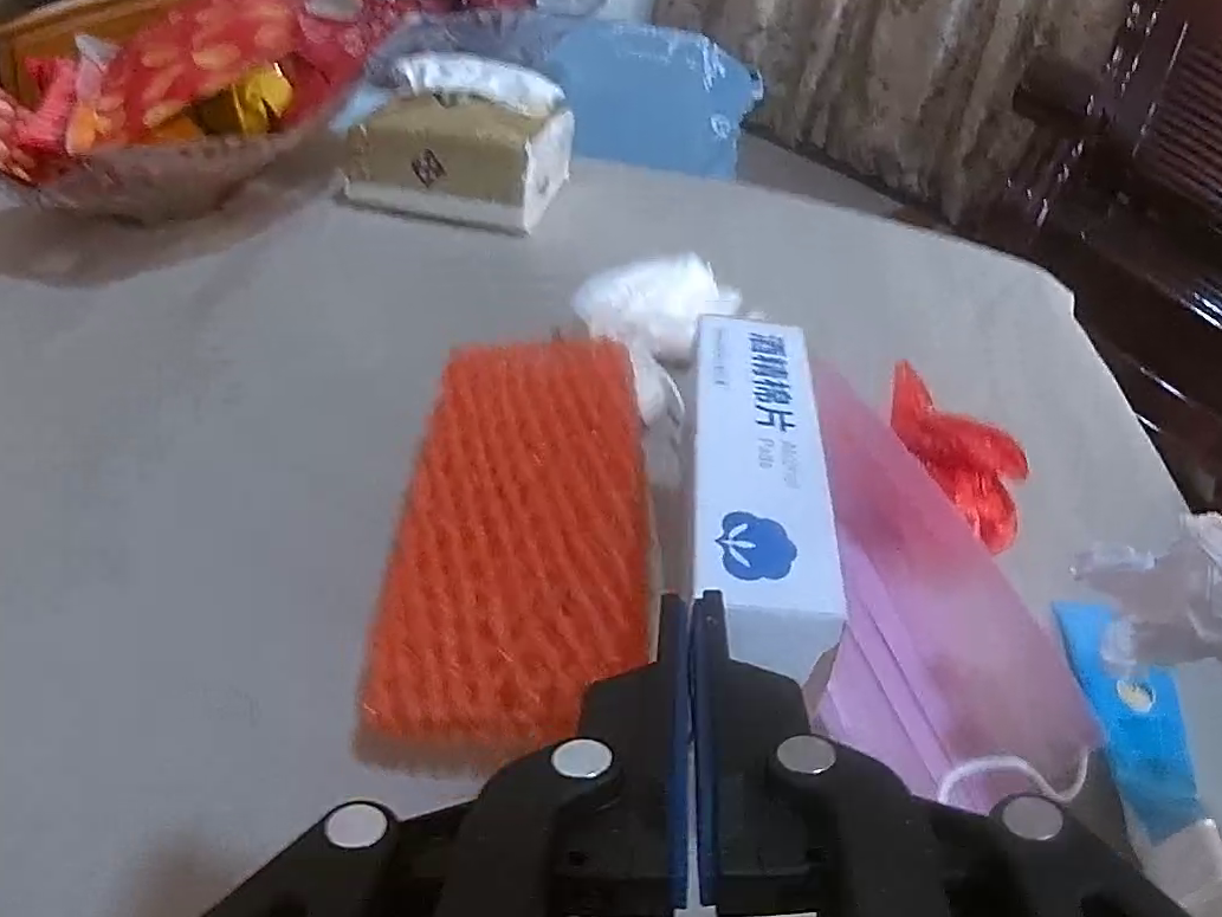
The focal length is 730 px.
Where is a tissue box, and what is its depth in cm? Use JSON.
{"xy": [761, 488], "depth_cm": 14.9}
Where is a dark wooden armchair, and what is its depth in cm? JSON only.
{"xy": [1182, 183], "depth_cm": 132.3}
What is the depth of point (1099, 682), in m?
0.219
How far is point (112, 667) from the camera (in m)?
0.158
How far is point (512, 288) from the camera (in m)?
0.342
